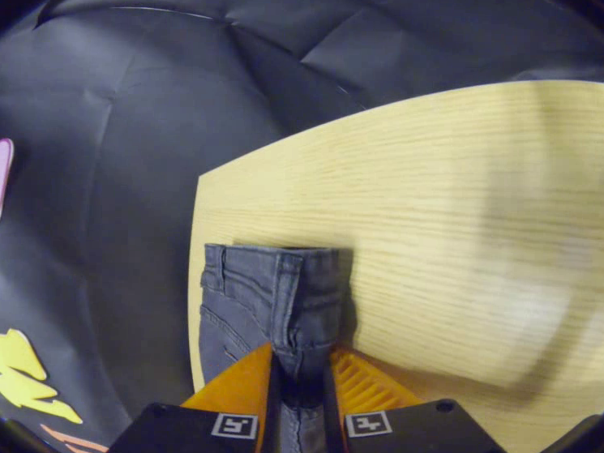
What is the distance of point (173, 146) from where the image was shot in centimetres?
42.1

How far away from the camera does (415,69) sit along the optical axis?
553 millimetres

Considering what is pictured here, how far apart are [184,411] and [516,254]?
12.7 centimetres

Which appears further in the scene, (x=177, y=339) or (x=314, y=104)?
(x=314, y=104)

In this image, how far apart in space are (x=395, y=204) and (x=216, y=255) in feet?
0.525

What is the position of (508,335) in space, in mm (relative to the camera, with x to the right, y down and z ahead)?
(73, 42, 61)

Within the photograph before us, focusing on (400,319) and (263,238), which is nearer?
(400,319)

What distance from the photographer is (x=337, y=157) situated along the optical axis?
0.478 ft

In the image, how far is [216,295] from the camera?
208 millimetres

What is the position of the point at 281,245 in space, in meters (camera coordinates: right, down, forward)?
(-0.015, 0.015, 0.185)

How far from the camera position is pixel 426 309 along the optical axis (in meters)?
0.091

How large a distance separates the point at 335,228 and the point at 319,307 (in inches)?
2.02

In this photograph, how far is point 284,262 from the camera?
0.371 feet

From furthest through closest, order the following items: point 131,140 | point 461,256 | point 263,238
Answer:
point 131,140 > point 263,238 > point 461,256

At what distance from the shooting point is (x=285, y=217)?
0.185m

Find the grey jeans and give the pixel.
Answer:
[272, 303]

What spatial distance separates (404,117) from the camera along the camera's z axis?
10.8cm

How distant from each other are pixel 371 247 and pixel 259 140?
43.6 cm
